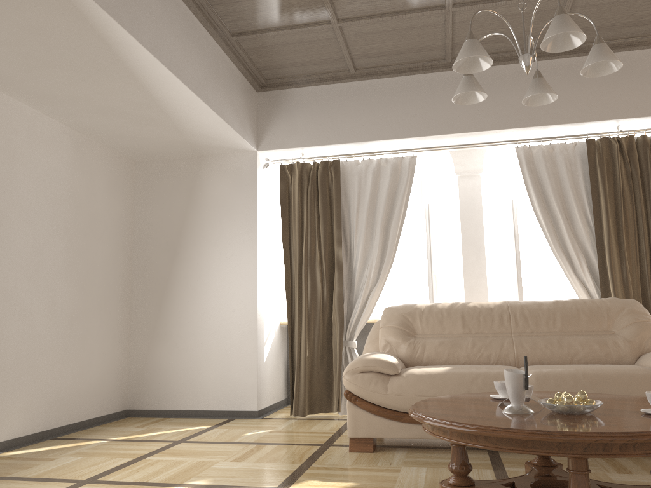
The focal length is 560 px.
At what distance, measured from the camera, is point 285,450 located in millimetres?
3420

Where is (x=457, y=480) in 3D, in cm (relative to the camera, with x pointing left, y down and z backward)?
(-53, 96, -228)

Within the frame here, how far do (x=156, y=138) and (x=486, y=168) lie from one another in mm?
3067

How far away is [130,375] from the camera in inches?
196

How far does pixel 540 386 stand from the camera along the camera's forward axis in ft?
10.3

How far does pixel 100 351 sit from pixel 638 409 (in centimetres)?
390

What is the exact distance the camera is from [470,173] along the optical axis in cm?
511

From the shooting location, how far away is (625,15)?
4.04m

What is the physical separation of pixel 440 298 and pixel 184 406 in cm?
255

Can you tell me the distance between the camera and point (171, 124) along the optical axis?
14.2 ft

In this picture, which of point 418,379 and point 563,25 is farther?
point 418,379

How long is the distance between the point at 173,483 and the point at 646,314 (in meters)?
3.06

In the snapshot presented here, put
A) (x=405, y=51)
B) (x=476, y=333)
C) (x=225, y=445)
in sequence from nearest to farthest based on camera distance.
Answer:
(x=225, y=445) → (x=476, y=333) → (x=405, y=51)

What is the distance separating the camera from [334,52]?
4.49 metres

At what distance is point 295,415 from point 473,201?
2434 millimetres

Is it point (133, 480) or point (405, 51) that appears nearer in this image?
point (133, 480)

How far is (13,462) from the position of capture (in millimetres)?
3240

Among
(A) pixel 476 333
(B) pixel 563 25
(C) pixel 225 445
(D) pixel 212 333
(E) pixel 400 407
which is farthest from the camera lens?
(D) pixel 212 333

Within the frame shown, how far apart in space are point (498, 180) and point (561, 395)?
146 inches

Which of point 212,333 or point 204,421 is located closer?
point 204,421

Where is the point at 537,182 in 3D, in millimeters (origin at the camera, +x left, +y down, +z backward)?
(-1758, -509, -4675)

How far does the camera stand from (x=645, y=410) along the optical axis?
210cm

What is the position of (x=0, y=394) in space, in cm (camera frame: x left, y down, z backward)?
(205, 95, -356)
